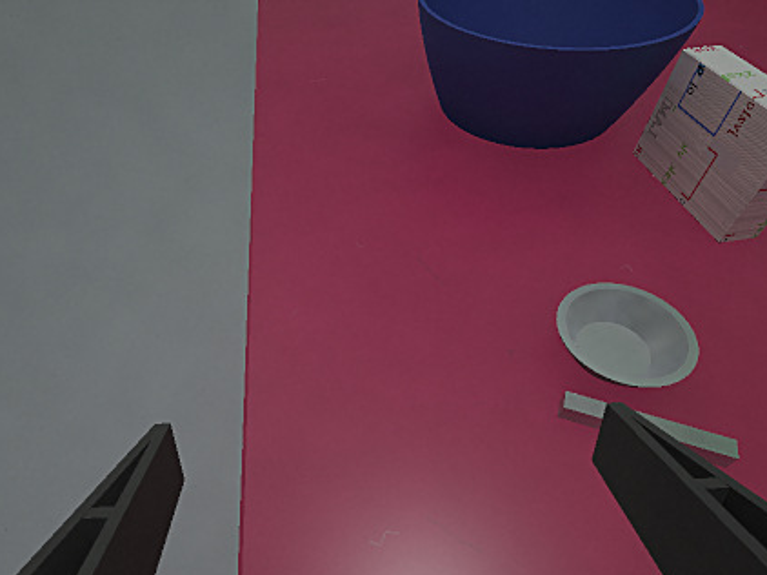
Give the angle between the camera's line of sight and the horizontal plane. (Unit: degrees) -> 47
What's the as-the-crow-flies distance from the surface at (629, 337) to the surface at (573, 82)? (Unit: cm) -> 15.0
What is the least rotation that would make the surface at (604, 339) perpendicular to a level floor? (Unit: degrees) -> 90
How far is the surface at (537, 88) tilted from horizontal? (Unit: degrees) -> 74
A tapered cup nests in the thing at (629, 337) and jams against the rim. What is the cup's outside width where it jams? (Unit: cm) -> 4.9
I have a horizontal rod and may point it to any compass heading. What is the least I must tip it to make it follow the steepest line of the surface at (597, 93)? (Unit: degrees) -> 73
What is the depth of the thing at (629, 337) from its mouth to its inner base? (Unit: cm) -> 1.3
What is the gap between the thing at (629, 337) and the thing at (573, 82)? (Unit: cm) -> 12.5
